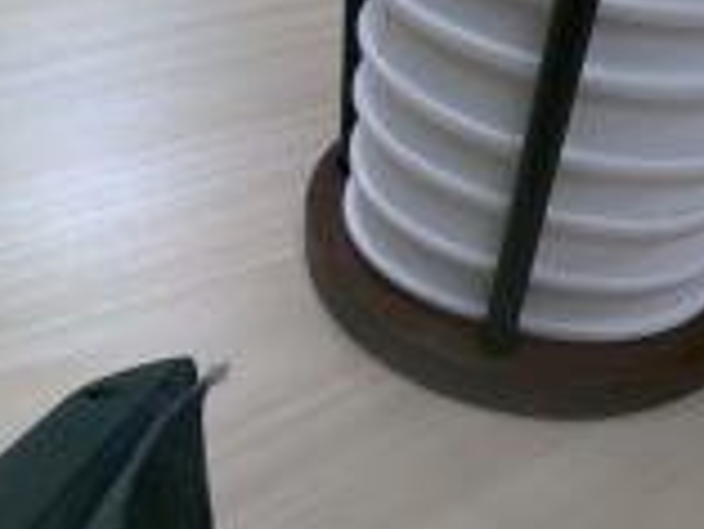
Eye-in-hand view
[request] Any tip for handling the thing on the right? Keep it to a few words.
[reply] Grip gently and keep it upright.
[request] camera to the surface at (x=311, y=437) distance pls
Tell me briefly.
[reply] 0.182 m, roughly.
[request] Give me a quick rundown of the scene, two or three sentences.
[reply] A white, ridged cylindrical object sits inside dark vertical bars on a round brown base. It stands on a light wood-grain surface. Part of a dark gripper shows at the lower left, and the image is somewhat blurry.
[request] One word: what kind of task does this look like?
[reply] Manipulation
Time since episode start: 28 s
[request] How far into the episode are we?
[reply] We are 28 s into the episode.
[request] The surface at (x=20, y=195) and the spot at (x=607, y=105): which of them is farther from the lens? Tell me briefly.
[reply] Farther: the surface at (x=20, y=195)
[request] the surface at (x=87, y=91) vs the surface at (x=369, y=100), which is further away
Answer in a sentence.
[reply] My answer is the surface at (x=87, y=91).
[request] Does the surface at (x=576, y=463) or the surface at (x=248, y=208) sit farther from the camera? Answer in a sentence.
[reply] The surface at (x=248, y=208) sits farther back.
